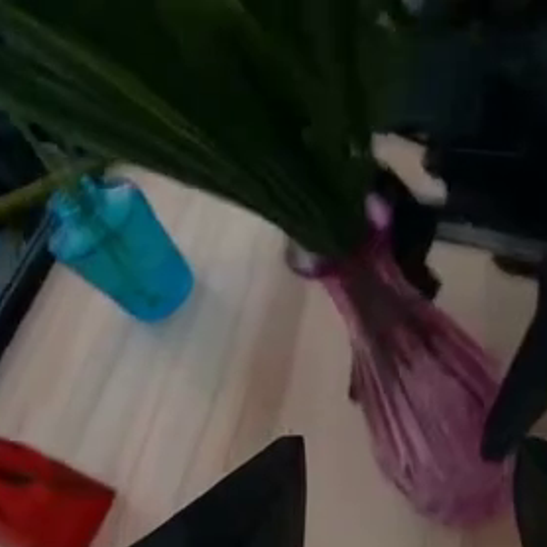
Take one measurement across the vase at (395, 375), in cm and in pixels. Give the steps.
Physical size ≈ 5.0 cm
Endpoints: (351, 393), (477, 342)
Apparent size = sqrt((477 - 351)^2 + (393 - 342)^2) = 136 px
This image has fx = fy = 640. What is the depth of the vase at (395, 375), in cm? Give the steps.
Depth = focal length * physical size / apparent size = 640 * 5.0 / 136 = 23.5 cm
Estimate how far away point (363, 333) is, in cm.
20.6
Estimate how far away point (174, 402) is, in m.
0.394
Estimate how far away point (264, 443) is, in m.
0.345
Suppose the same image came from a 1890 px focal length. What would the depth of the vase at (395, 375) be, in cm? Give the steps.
Depth = focal length * physical size / apparent size = 1890 * 5.0 / 136 = 69.5 cm
